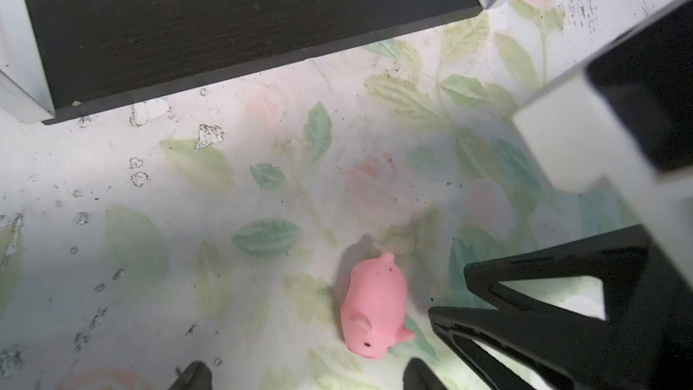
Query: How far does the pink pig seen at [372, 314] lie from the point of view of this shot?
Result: about 15.9 cm
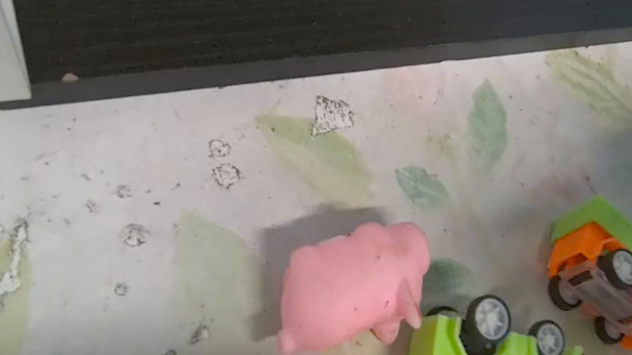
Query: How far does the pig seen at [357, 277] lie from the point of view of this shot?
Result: about 14.3 cm
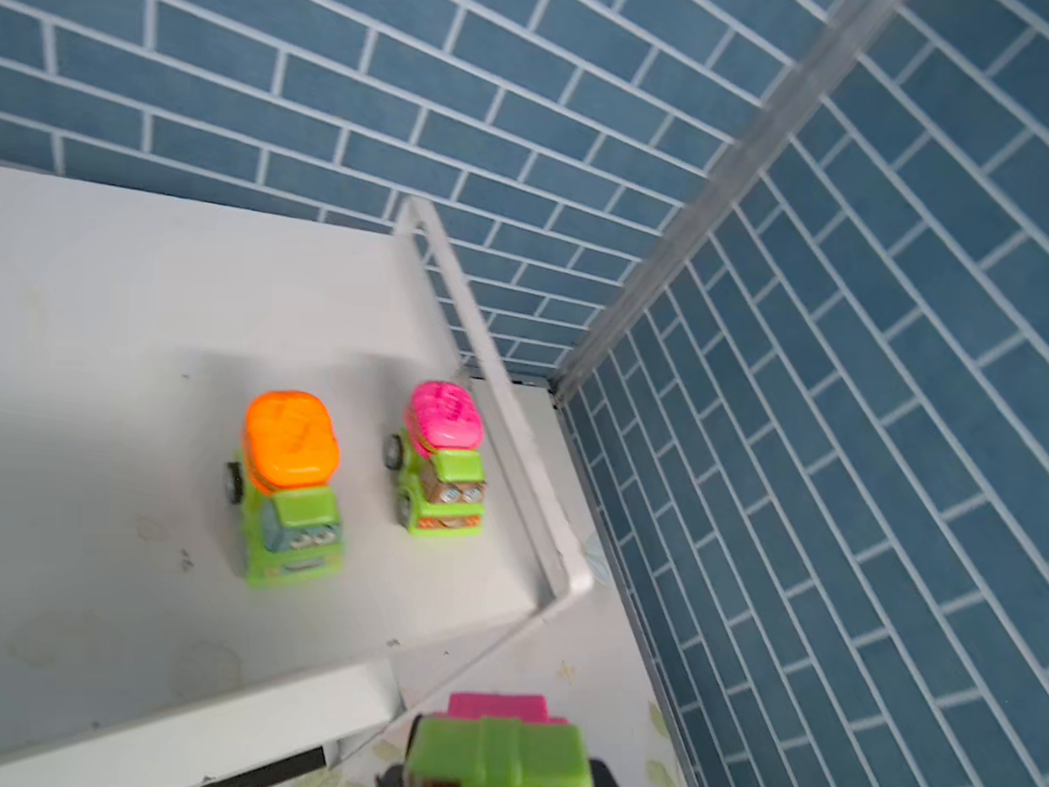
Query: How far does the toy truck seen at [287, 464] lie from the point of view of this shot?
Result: about 16.7 cm
